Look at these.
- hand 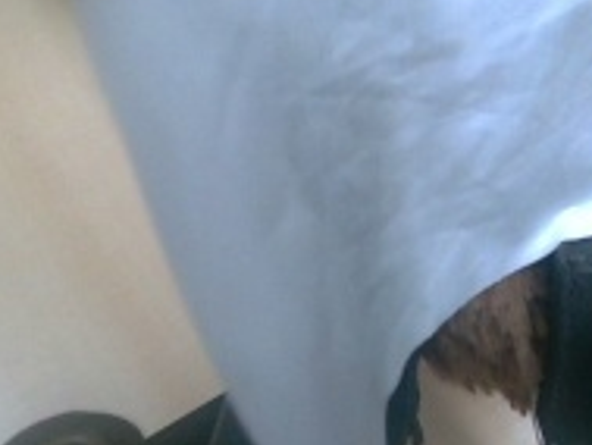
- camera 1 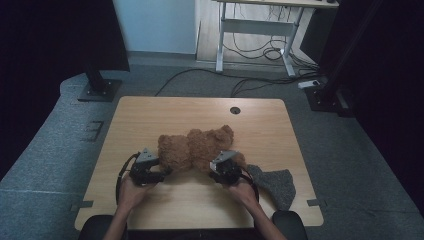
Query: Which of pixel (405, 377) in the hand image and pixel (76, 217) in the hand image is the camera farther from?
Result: pixel (76, 217) in the hand image
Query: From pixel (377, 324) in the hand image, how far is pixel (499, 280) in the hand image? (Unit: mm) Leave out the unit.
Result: 15
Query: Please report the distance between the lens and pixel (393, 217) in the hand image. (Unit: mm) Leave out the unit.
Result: 83
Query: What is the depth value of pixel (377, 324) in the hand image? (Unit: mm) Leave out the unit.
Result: 81
